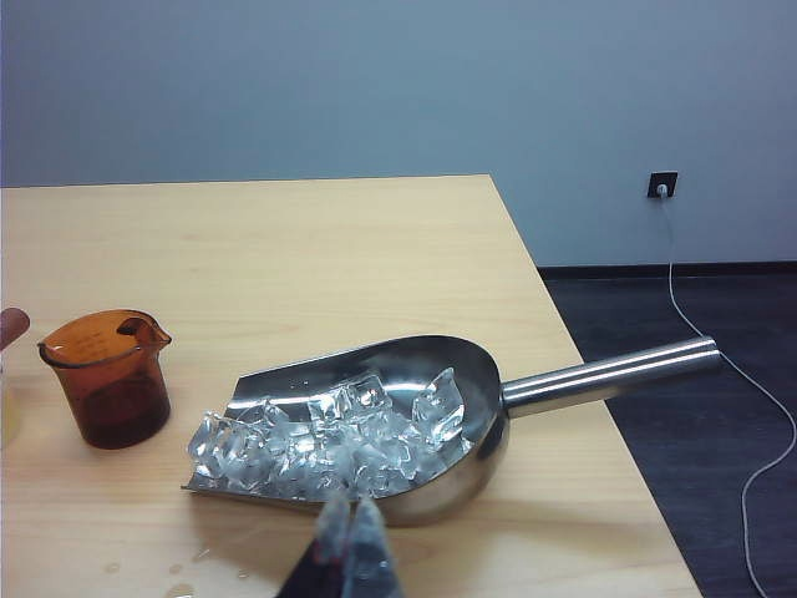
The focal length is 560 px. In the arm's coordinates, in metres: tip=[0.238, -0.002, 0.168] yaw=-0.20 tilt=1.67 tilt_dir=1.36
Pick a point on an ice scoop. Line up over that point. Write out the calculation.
Ice scoop: at (411, 424)
Spot straight below the gripper: below the picture
Gap right in the picture ~ 0.005 m
Gap up in the picture ~ 0.173 m
Picture right, in the arm's axes = (cos(yaw), sin(yaw)) = (cos(-0.20), sin(-0.20)) = (0.980, -0.199)
Picture up, in the arm's axes = (-sin(yaw), cos(yaw)) = (0.199, 0.980)
Move = gap right * picture right + gap up * picture up = 0.005 * (0.980, -0.199) + 0.173 * (0.199, 0.980) = (0.039, 0.169) m
New position = tip + move = (0.238, -0.002) + (0.039, 0.169) = (0.277, 0.167) m
Distance to move = sqrt(0.039**2 + 0.169**2) = 0.173 m
Lined up before the move (within 0.02 m)? 0.173 >= 0.02, so no
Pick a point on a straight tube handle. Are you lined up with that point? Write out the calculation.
Straight tube handle: at (610, 374)
Spot straight below the gripper: below the picture
Gap right in the picture ~ 0.102 m
Gap up in the picture ~ 0.161 m
Picture right, in the arm's axes = (cos(yaw), sin(yaw)) = (cos(-0.20), sin(-0.20)) = (0.980, -0.199)
Picture up, in the arm's axes = (-sin(yaw), cos(yaw)) = (0.199, 0.980)
Move = gap right * picture right + gap up * picture up = 0.102 * (0.980, -0.199) + 0.161 * (0.199, 0.980) = (0.132, 0.137) m
New position = tip + move = (0.238, -0.002) + (0.132, 0.137) = (0.370, 0.135) m
Distance to move = sqrt(0.132**2 + 0.137**2) = 0.190 m
Lined up (within 0.02 m)? 0.190 >= 0.02, so no
